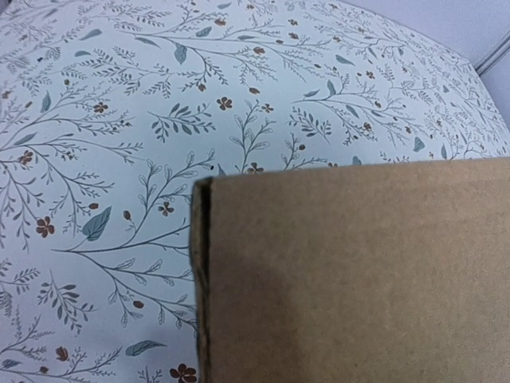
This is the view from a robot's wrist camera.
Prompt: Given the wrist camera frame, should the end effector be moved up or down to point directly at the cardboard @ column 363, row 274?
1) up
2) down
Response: 1

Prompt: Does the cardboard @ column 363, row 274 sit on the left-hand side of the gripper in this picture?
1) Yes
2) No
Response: 2

